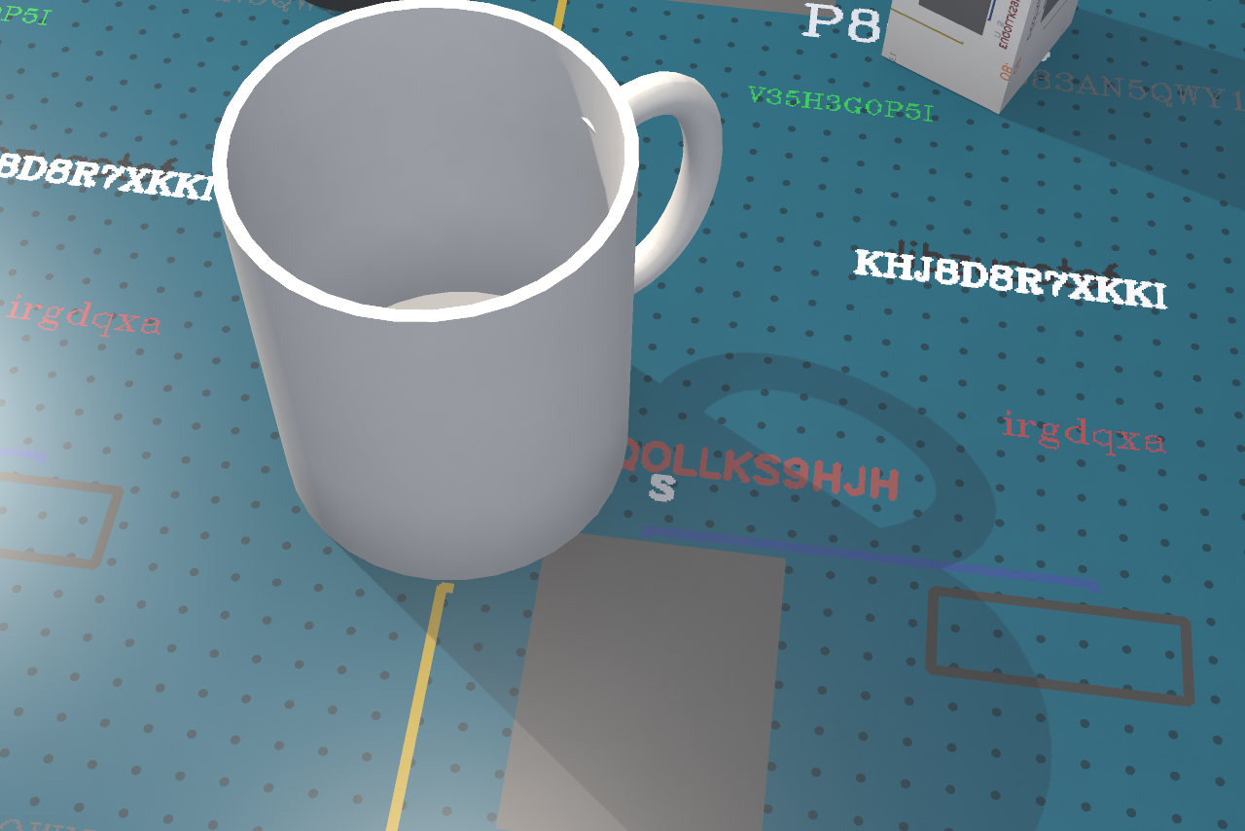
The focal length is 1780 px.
distance camera the mug located at (439, 215)
Options: 77.9 centimeters | 46.3 centimeters | 131.0 centimeters
46.3 centimeters
Camera distance of point (674, 137)?
Options: 52.9 centimeters | 80.9 centimeters
52.9 centimeters
Which one is more in the foreground, point (378, 121) or point (495, 0)?
Options: point (378, 121) | point (495, 0)
point (378, 121)
